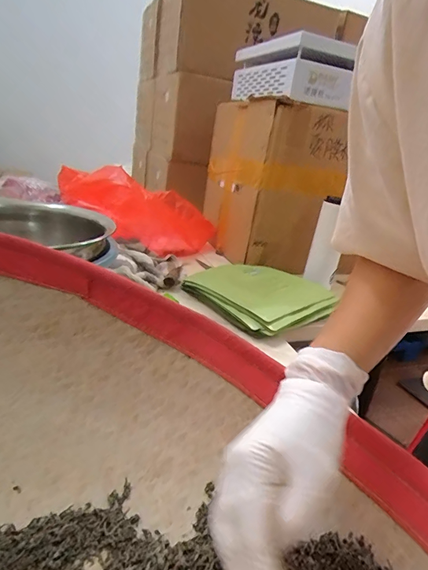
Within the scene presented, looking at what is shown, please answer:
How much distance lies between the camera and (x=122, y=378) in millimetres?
436

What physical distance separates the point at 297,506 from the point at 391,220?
0.196 metres

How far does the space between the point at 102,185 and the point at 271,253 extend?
433mm

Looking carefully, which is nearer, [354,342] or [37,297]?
[354,342]

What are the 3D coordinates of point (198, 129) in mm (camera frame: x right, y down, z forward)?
(-55, -539, 1329)

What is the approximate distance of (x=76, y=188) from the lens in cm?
86.6

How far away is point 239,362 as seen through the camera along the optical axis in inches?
16.72

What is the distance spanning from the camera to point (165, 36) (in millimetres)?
1447

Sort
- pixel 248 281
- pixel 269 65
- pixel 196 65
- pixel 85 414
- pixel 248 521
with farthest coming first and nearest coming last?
pixel 196 65, pixel 269 65, pixel 248 281, pixel 85 414, pixel 248 521

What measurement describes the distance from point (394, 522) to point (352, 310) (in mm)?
176

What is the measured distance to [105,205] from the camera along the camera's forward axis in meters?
0.875

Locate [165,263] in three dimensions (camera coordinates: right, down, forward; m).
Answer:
(-0.116, -0.051, 0.917)

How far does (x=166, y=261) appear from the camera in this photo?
93.5 cm

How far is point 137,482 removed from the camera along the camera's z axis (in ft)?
1.167

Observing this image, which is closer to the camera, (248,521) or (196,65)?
(248,521)

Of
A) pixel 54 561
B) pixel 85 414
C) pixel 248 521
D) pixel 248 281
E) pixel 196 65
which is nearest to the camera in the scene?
pixel 248 521

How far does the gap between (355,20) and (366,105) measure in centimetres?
144.9

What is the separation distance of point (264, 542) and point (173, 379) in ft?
0.799

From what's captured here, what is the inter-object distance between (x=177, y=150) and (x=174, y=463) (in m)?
1.150

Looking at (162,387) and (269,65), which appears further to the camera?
(269,65)

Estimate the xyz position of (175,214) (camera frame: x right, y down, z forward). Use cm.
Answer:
(-10.3, -18.8, 102.2)

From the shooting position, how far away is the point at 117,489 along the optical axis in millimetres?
346

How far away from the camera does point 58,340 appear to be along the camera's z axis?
1.447 feet
